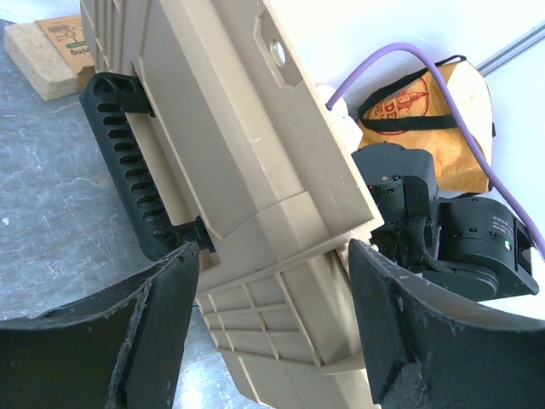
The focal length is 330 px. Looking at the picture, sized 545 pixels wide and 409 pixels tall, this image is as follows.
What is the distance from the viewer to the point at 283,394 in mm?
227

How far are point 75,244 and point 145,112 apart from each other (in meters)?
0.291

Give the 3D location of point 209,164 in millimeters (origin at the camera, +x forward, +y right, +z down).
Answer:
(205, -42, -25)

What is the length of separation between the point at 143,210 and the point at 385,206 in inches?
7.17

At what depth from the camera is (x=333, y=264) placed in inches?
6.60

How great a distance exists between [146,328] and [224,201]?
4.72 inches

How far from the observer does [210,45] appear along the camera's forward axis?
0.185m

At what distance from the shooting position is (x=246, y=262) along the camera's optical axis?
201mm

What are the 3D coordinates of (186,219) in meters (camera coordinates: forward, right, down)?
(0.243, -0.066, 0.010)

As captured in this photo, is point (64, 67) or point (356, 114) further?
point (356, 114)

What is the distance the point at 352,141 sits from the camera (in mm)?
358

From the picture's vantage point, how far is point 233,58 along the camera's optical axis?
7.36 inches

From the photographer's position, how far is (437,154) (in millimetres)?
751

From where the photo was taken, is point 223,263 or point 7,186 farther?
point 7,186

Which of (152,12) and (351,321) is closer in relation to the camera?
(351,321)

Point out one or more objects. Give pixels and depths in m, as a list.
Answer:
- black carry handle [128, 170]: 0.216 m
- small tan block [50, 51]: 0.484 m

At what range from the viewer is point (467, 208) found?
0.948ft

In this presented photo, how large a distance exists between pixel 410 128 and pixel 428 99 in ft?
0.244
